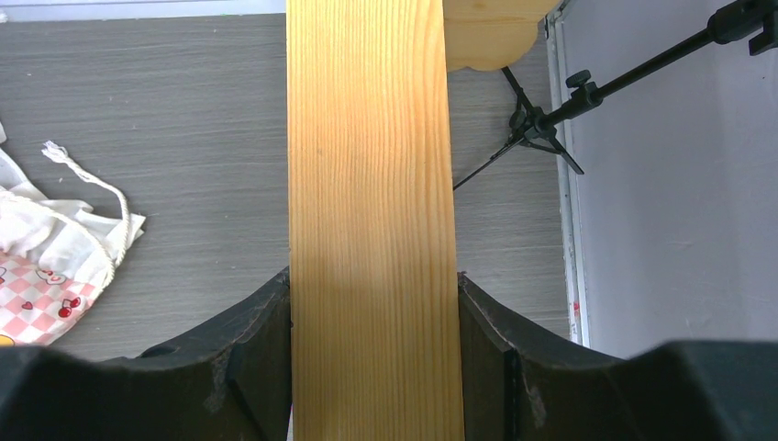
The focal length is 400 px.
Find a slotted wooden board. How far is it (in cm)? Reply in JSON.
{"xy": [376, 377], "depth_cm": 11.2}
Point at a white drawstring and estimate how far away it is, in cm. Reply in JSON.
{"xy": [55, 152], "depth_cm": 49.5}
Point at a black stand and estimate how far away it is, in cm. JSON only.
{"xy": [527, 123], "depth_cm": 45.3}
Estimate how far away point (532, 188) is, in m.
0.508
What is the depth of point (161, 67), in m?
0.509
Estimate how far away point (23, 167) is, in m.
0.495
